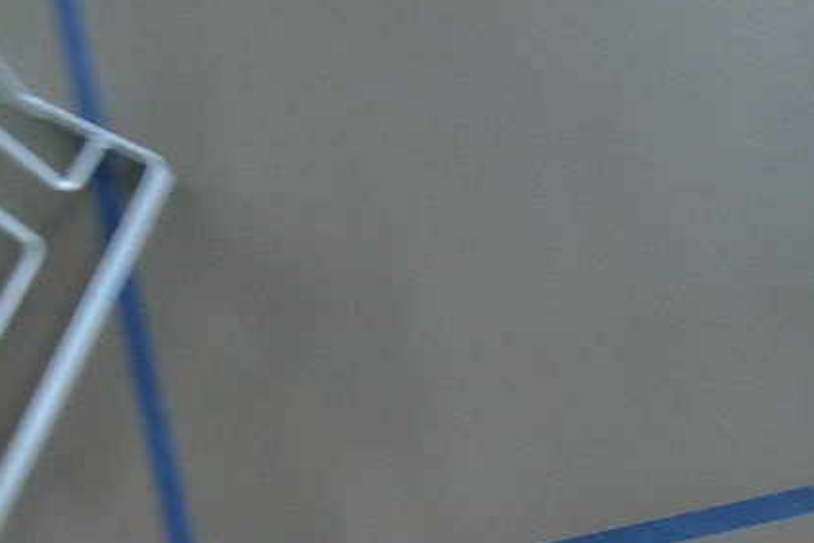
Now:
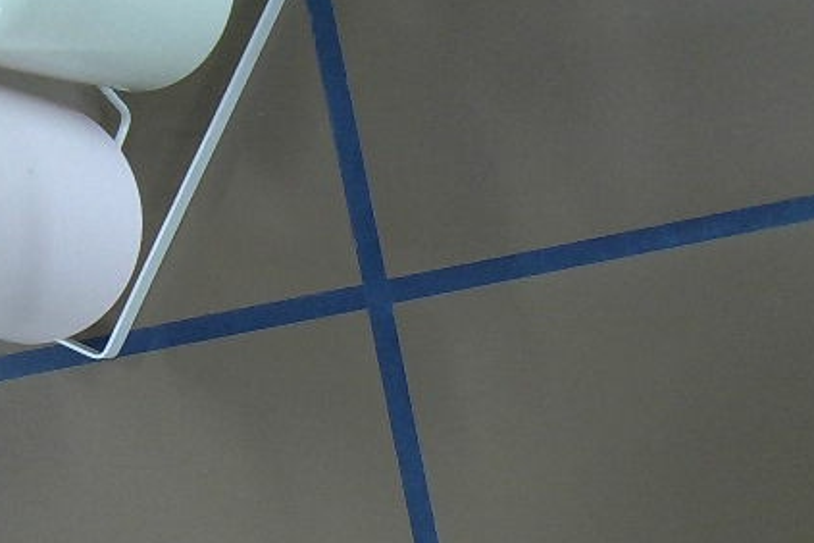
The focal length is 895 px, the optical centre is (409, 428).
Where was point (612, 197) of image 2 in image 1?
[456, 523]
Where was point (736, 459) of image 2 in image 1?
out of view
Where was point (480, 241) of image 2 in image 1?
out of view
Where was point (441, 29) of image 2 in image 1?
[269, 353]
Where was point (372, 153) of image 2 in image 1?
[195, 481]
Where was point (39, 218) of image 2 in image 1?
out of view
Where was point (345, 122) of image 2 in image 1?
[166, 449]
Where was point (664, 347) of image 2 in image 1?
out of view
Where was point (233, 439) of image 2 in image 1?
out of view
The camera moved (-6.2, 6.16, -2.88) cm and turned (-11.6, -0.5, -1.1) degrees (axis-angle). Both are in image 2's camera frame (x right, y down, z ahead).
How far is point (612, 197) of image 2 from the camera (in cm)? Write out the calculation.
Same point in image 1: (456, 523)
Lens distortion: small
Corrected for the turn = (456, 523) rotated by (11.6, 0.5, 1.1) degrees = (464, 342)
Parallax in x = 464 - 612 = -148 px
Pixels from centre = 464 - 409 = 55 px
Depth = (focal length * move right - pixels from centre * move ahead) / parallax = (895 * (-6.2) - 55 * (-2.88)) / (-148) = (-5549 - (-158.4)) / (-148) = -5390.6 / (-148) = 36.4 cm
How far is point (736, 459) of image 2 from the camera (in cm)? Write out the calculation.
Same point in image 1: out of view, so can't triangulate
Depth ≈ 37.0 cm
